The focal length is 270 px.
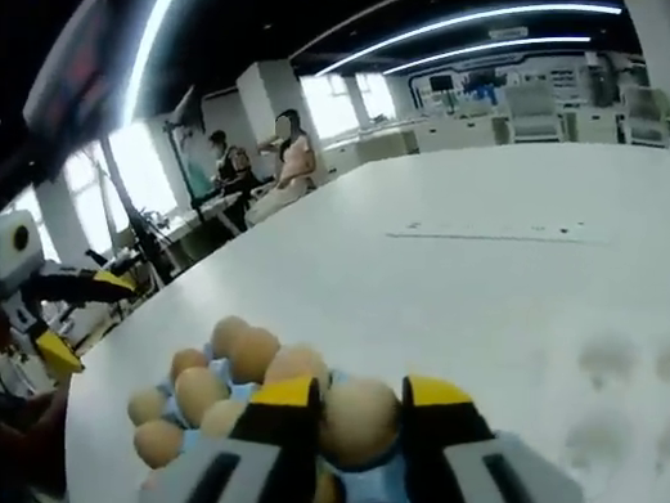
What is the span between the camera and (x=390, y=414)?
0.291 ft

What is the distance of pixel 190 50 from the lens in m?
2.39

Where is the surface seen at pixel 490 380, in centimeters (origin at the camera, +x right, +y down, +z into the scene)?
(9.3, 7.9, 13.1)

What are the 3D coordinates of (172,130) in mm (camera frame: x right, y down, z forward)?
(-1183, -854, 1539)

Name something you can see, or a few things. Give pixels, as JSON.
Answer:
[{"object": "blue egg tray", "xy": [377, 492]}, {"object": "white tray", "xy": [666, 385]}]

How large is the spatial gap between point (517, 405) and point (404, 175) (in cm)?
62.0

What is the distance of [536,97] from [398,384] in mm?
2368

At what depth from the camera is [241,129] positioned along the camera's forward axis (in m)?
4.40

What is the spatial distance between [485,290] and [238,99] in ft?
17.62

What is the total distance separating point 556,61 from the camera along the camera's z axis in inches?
136.19

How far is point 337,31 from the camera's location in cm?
329.1

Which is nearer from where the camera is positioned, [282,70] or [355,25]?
[355,25]

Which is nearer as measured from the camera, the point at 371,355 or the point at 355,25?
the point at 371,355

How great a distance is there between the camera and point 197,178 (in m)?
1.61

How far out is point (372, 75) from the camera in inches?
217.62

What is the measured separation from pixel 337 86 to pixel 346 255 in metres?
6.07

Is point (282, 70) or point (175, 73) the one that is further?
point (282, 70)

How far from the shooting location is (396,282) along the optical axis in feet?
0.86
